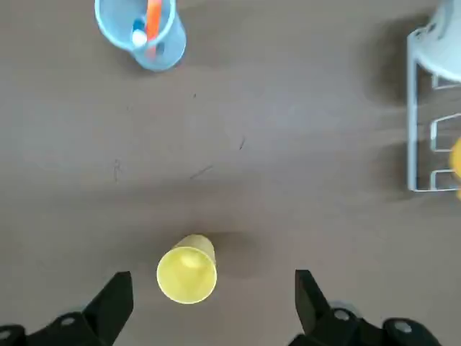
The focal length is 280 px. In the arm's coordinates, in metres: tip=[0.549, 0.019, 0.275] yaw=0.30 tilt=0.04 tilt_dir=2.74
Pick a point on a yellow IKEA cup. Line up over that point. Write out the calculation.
Yellow IKEA cup: pixel (186, 269)
Spot straight below the gripper: (232, 195)
Gap right in the image ~ -0.069 m
Gap up in the image ~ -0.107 m
Image right, in the arm's axes = (cos(yaw), sin(yaw)) = (cos(0.30), sin(0.30)) = (0.955, 0.296)
Image up, in the arm's axes = (-sin(yaw), cos(yaw)) = (-0.296, 0.955)
Move = gap right * image right + gap up * image up = -0.069 * (0.955, 0.296) + (-0.107) * (-0.296, 0.955) = (-0.034, -0.123) m
New position = tip + move = (0.549, 0.019) + (-0.034, -0.123) = (0.515, -0.104) m
Length of the move = sqrt((-0.034)**2 + (-0.123)**2) = 0.128 m
Lined up to begin with (within 0.02 m)? 0.128 >= 0.02, so no
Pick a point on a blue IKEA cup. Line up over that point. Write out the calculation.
Blue IKEA cup: pixel (116, 14)
Spot straight below the gripper: (232, 195)
Gap right in the image ~ -0.135 m
Gap up in the image ~ 0.231 m
Image right, in the arm's axes = (cos(yaw), sin(yaw)) = (cos(0.30), sin(0.30)) = (0.955, 0.296)
Image up, in the arm's axes = (-sin(yaw), cos(yaw)) = (-0.296, 0.955)
Move = gap right * image right + gap up * image up = -0.135 * (0.955, 0.296) + 0.231 * (-0.296, 0.955) = (-0.197, 0.181) m
New position = tip + move = (0.549, 0.019) + (-0.197, 0.181) = (0.352, 0.200) m
Length of the move = sqrt((-0.197)**2 + 0.181**2) = 0.268 m
Lined up to begin with (within 0.02 m)? 0.268 >= 0.02, so no
